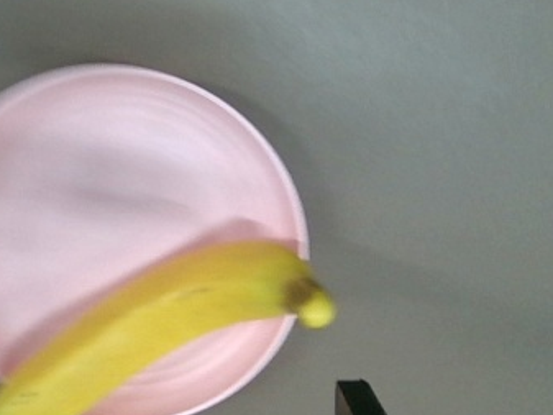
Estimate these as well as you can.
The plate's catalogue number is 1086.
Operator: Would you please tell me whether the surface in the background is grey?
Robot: Yes, the background surface is grey.
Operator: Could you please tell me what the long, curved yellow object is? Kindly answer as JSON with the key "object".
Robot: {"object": "banana"}
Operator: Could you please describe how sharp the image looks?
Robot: The image is rather soft and slightly blurry.
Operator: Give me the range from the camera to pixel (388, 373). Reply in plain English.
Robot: 377 millimetres from the camera.
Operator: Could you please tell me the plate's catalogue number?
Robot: It is 1086.
